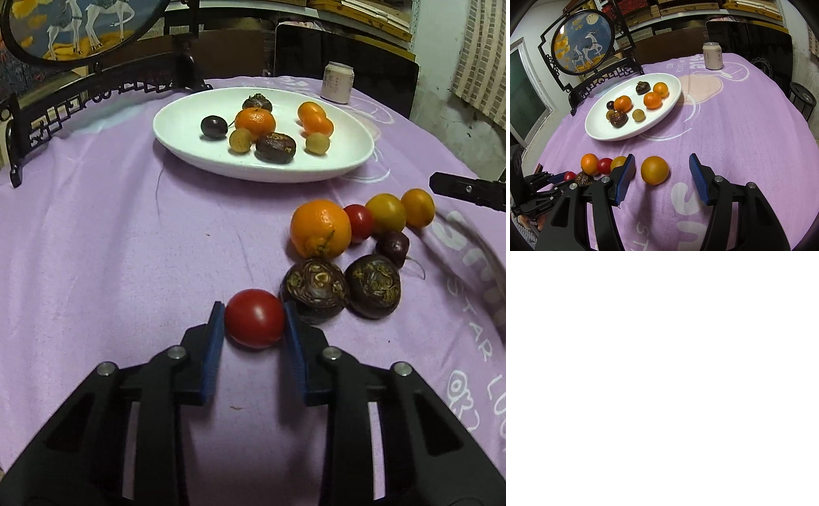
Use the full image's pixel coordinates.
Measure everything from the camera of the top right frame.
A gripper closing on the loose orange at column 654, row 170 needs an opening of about 3.6 cm.
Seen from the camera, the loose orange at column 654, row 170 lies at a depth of 13.3 cm.
